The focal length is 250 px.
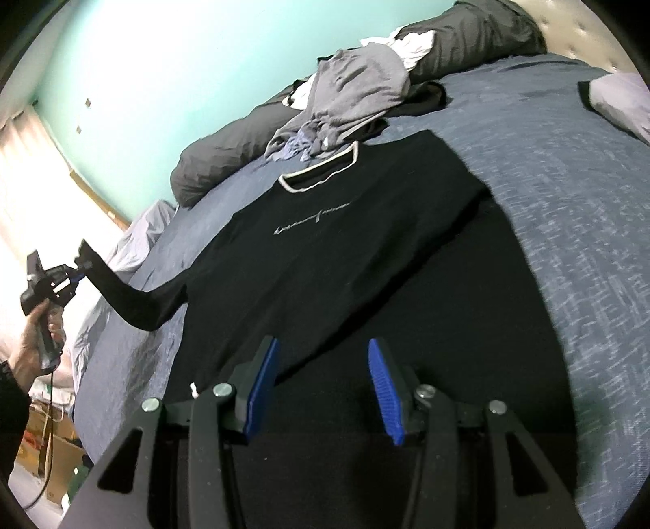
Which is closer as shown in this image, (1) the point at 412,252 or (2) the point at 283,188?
(1) the point at 412,252

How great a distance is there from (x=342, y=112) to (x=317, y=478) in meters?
0.72

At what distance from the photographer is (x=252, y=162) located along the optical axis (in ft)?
2.85

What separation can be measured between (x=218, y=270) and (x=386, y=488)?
1.253 feet

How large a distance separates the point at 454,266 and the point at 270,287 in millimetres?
197

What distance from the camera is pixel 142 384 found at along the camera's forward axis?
1.113ft

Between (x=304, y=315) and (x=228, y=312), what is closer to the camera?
(x=304, y=315)

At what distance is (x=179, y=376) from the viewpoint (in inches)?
11.24

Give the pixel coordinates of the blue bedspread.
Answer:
(569,244)

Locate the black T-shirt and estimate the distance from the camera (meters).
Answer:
(345,252), 0.247 meters

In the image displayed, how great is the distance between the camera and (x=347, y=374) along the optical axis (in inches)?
6.66

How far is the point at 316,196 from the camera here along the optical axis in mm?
372

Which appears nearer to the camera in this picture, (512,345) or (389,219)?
(512,345)

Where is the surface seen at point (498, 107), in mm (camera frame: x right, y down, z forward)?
(318, -315, 292)

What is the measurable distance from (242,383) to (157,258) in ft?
3.31

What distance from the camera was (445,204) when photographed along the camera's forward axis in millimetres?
204

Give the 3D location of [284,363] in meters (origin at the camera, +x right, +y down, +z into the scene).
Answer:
(-0.034, 0.071, 0.202)

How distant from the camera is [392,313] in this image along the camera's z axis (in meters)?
0.18

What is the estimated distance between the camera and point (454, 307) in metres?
0.16
